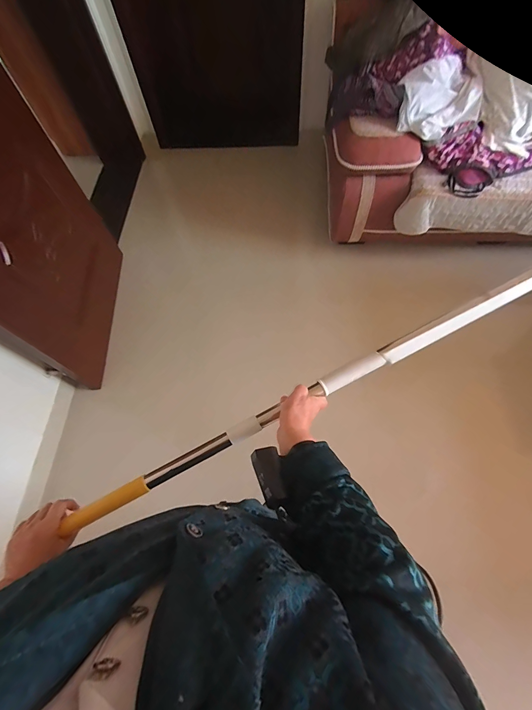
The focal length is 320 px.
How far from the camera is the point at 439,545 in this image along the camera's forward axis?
1921 mm

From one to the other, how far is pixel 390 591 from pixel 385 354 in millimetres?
360

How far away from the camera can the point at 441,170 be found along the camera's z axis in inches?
49.41

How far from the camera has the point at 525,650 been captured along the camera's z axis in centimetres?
141.6

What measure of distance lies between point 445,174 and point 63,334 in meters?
1.61

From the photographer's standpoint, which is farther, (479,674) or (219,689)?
(479,674)

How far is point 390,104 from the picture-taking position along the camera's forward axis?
122.5cm

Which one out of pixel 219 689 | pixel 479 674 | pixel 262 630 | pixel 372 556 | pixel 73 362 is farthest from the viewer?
pixel 479 674

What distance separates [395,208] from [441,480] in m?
1.68

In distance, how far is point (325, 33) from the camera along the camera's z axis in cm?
157.7

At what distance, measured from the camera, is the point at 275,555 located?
262 mm

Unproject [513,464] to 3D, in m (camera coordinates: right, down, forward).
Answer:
(1.367, 0.605, 1.763)

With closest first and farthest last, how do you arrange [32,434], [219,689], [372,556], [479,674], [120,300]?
[219,689]
[372,556]
[32,434]
[479,674]
[120,300]

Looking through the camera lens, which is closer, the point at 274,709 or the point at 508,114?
the point at 274,709

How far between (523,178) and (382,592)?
161.7cm

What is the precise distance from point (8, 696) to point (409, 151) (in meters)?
1.60

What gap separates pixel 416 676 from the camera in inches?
7.65

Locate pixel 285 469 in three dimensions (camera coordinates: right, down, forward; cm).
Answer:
(2.4, 14.5, 40.4)

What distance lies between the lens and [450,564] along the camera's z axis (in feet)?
5.99

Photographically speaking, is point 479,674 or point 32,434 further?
point 479,674

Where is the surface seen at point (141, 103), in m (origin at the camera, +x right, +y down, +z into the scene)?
(-0.704, -1.425, 1.806)

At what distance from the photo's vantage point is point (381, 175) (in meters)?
1.30

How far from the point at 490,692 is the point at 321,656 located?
2104 mm
